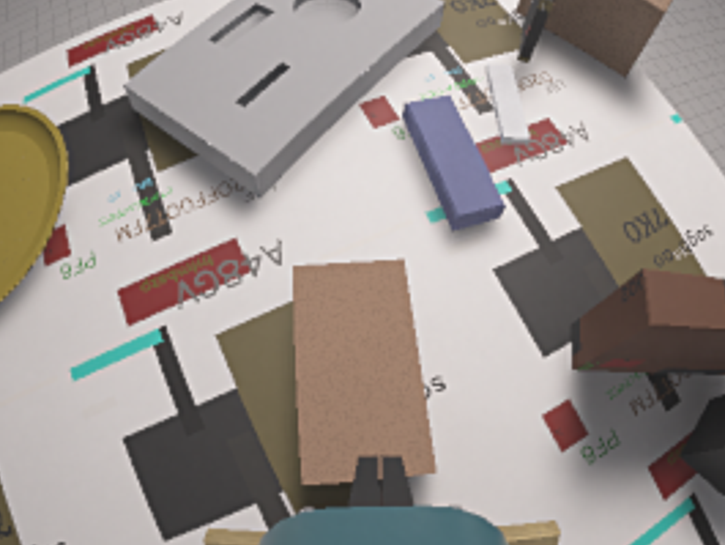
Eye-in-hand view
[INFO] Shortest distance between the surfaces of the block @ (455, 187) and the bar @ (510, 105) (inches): 1
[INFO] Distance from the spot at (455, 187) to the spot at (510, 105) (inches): 3
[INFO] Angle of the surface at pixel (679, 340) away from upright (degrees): 1
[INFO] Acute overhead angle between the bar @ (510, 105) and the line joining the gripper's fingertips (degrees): 88
